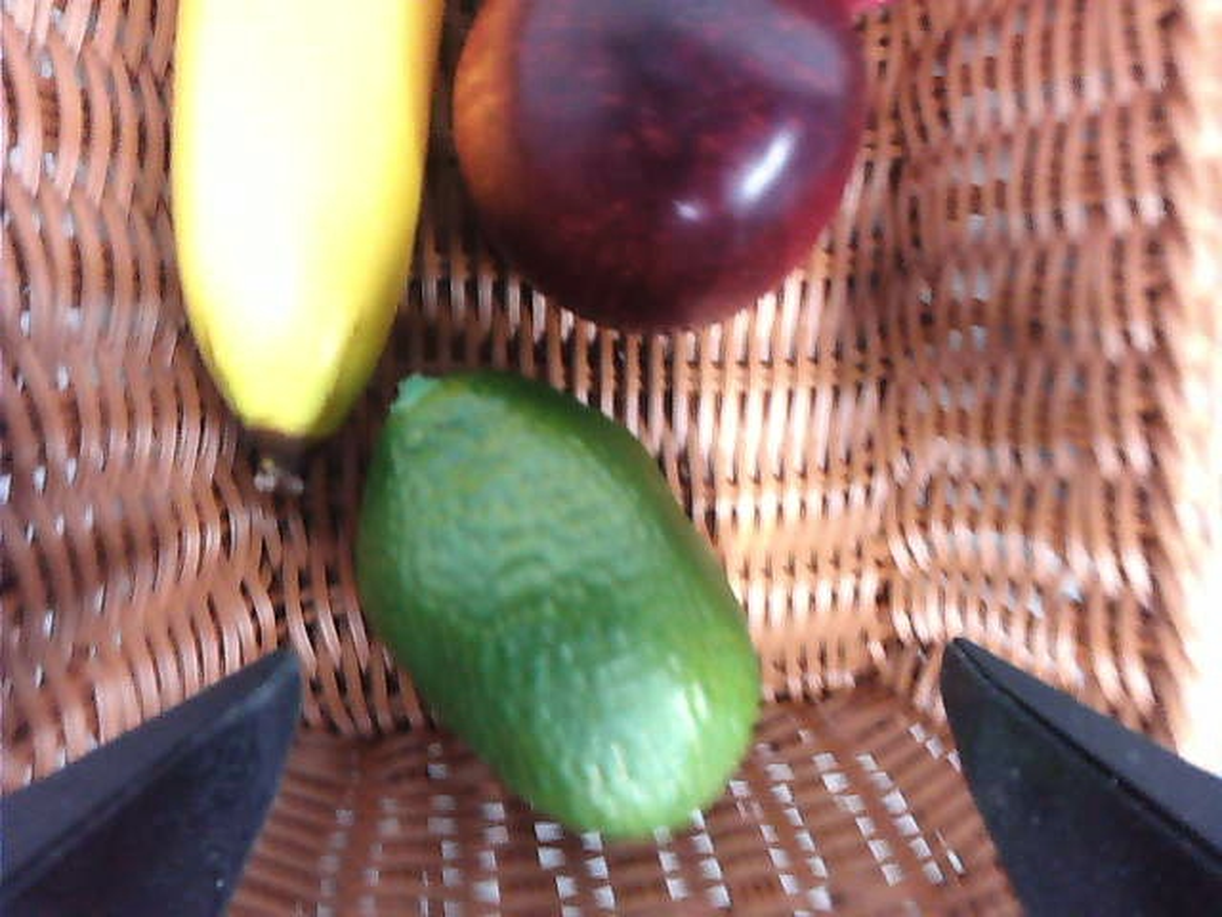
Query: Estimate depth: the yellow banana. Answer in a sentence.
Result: From the lens, the yellow banana is about 5.3 in away.
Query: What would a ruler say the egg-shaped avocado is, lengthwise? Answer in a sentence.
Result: The actual length of the egg-shaped avocado is close to 3.4 in.
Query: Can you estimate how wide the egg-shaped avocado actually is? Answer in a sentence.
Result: The physical width of the egg-shaped avocado comes out to 2.1 in.
